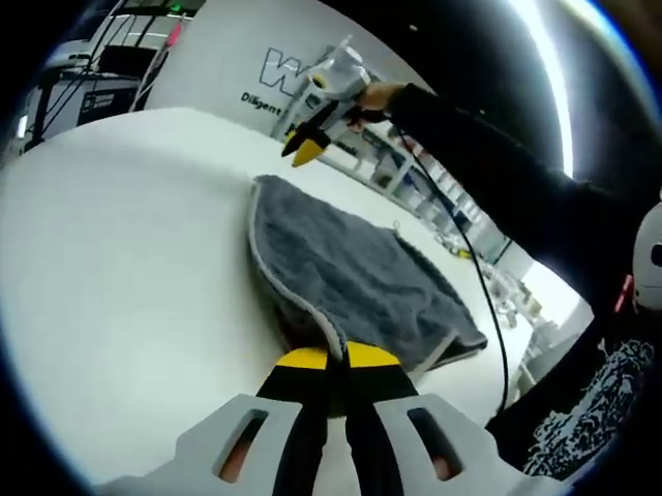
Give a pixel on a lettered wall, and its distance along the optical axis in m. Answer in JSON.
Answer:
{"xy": [271, 73], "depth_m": 1.874}

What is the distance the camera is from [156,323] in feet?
0.265

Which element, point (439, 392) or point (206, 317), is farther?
point (439, 392)

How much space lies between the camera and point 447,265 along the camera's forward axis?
713 mm

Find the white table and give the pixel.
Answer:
[124, 257]

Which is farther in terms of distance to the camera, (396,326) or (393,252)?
(393,252)

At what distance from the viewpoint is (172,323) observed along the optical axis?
0.088 metres

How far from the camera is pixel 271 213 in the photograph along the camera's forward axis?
229 millimetres

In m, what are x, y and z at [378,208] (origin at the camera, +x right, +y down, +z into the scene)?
(0.167, -0.151, 0.821)

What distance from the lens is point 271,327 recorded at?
13.0cm

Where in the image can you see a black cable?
[486, 299]

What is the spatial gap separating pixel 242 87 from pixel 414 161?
228.5 centimetres

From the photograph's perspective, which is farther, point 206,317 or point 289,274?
point 289,274

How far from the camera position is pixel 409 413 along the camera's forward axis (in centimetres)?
5.5

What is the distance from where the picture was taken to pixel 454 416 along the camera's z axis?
4.7cm

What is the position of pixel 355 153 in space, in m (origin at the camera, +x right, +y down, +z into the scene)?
(0.294, -1.324, 2.883)

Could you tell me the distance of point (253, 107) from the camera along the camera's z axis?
2070 mm

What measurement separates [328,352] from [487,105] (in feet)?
11.695

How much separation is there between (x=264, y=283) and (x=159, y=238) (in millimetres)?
90

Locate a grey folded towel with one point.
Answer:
(353, 271)

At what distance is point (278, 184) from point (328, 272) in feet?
0.573
